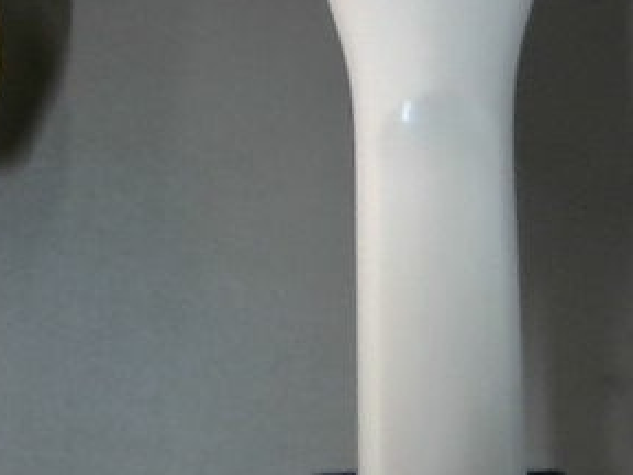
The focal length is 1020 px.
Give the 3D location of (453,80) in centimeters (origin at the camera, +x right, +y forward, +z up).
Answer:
(1.8, 13.2, 2.1)

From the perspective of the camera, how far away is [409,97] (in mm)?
133

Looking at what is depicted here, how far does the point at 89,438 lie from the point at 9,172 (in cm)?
5.9

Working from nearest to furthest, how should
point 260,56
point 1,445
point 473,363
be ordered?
1. point 473,363
2. point 260,56
3. point 1,445

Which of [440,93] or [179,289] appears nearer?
[440,93]

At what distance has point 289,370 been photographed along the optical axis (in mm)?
214

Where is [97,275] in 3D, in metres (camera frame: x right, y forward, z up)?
(-0.046, 0.219, -0.008)

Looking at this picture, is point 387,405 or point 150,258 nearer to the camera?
point 387,405

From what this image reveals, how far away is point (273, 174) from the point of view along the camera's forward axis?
8.24 inches

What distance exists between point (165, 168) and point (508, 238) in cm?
9.8

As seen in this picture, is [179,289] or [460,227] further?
[179,289]

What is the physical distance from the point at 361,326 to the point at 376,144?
0.025 meters

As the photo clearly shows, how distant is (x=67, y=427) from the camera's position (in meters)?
0.225

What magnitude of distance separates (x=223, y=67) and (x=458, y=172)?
0.090m

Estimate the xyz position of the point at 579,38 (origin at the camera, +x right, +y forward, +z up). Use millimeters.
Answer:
(51, 194, 38)

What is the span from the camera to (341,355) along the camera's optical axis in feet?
0.695

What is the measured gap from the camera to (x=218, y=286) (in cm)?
21.5

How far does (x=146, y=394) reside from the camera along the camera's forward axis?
0.221 meters

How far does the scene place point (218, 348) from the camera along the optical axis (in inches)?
8.53

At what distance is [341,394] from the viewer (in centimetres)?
21.3

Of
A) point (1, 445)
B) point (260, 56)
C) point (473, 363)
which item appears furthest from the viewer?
point (1, 445)

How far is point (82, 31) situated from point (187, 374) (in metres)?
0.075
